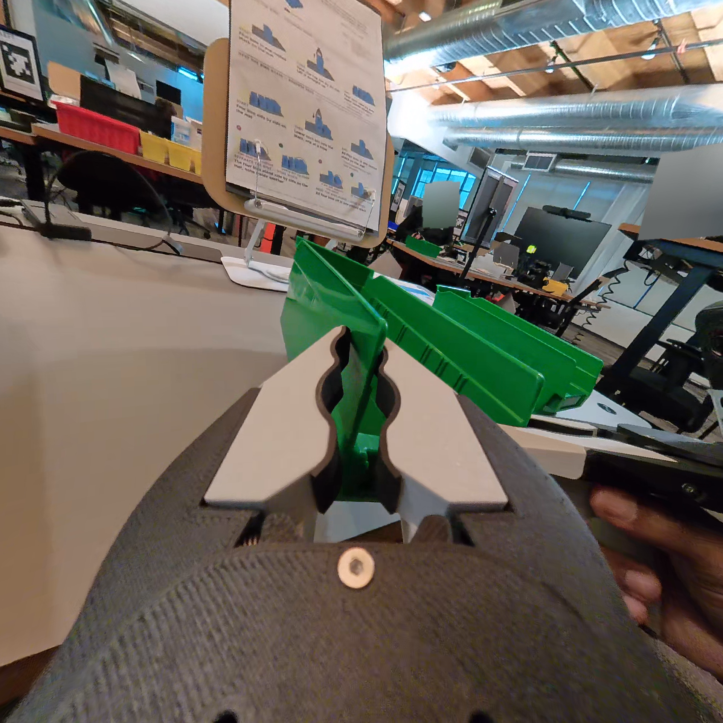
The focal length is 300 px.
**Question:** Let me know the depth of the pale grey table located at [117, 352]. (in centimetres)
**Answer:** ~29.0 cm.

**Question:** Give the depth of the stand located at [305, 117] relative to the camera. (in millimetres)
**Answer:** ~502 mm.

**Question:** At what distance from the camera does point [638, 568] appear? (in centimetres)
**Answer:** ~15.7 cm.

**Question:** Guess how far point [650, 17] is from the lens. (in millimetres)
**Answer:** ~2102 mm.

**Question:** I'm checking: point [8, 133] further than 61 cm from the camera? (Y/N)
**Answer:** Y.

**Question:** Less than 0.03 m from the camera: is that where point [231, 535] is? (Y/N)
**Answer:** N.

